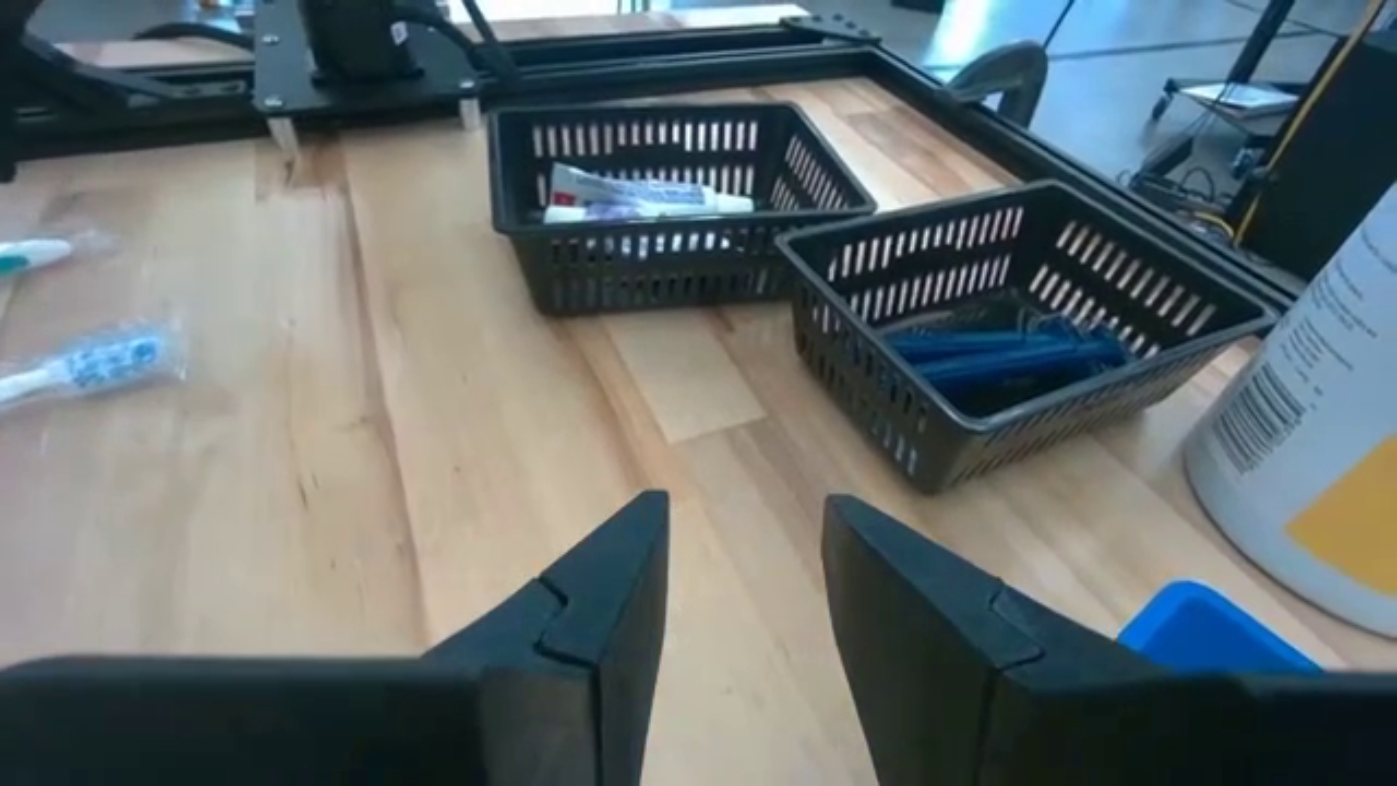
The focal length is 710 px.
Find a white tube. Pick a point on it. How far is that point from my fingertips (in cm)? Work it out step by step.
Where the fingertips would meet: pixel (761, 518), depth ≈ 10.9 cm
White tube: pixel (579, 186), depth ≈ 33.9 cm
Forward = object depth − fingertip depth = 33.9 − 10.9 = 23.0 cm
Right of the fingertips ≈ -6.5 cm
Down from the fingertips ≈ -11.9 cm
Distance = √(forward² + right² + down²) = √(23.0² + (-6.5)² + (-11.9)²) = 26.7 cm
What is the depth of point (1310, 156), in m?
1.88
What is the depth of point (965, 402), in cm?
28.5
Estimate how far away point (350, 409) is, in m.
0.26
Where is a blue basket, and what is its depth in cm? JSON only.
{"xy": [1190, 632], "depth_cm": 16.4}
